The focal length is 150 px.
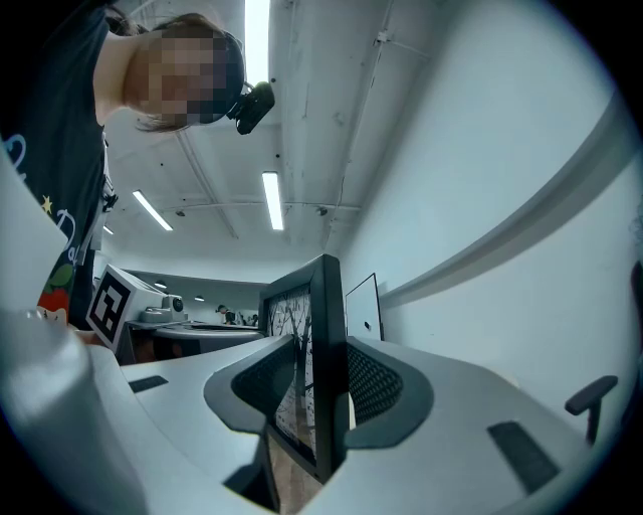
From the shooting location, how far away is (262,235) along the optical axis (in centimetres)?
344.6

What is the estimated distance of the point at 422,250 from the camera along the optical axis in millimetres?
1049

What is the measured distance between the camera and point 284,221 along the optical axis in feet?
9.386

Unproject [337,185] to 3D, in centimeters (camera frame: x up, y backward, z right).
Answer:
(112.6, -212.5, 25.7)

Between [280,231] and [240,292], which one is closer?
[280,231]

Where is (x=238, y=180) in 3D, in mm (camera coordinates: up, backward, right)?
(1226, -1993, -1249)

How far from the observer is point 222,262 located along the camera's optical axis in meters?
3.392

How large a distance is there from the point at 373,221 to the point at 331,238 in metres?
1.424

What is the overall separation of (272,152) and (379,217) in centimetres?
159.2

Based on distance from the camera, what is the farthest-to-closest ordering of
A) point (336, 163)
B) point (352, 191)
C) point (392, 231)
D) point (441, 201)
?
point (352, 191), point (336, 163), point (392, 231), point (441, 201)

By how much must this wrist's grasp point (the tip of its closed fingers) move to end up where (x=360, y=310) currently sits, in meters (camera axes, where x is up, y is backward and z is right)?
(-0.625, -1.844, 0.551)

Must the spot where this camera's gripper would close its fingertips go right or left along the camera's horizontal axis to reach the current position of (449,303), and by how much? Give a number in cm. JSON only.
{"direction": "right", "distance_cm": 96.7}

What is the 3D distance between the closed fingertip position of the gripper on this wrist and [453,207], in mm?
1119

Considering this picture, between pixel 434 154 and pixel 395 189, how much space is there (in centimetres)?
57.8

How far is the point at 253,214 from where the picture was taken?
2728 millimetres

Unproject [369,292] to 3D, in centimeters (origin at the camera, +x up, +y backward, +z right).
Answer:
(-37.8, -171.7, 58.3)

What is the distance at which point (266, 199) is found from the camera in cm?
187.0

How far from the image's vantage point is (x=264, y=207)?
8.345 feet

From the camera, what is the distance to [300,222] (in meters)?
2.887

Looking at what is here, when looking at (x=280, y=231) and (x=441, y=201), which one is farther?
(x=280, y=231)

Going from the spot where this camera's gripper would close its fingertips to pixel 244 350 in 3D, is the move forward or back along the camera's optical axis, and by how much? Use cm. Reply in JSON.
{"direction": "back", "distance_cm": 3.6}

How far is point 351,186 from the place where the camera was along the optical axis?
200.9 centimetres

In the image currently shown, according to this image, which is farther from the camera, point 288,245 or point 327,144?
point 288,245

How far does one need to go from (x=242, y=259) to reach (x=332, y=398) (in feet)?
12.797

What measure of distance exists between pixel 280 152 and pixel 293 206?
92.8 centimetres

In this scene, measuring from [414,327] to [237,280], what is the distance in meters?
3.539

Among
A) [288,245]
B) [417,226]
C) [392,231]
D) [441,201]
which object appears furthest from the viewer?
[288,245]
